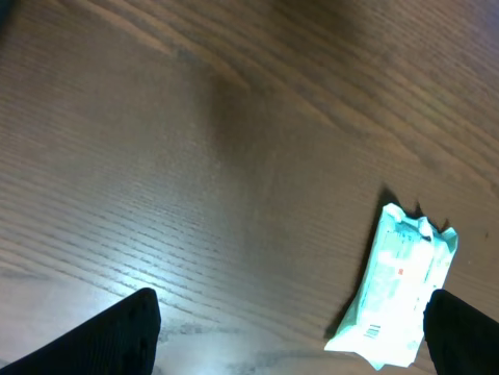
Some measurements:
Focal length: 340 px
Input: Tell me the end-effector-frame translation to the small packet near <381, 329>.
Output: 3.0 inches to the right / 6.0 inches down / 5.0 inches forward
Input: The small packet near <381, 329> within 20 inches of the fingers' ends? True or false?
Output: true
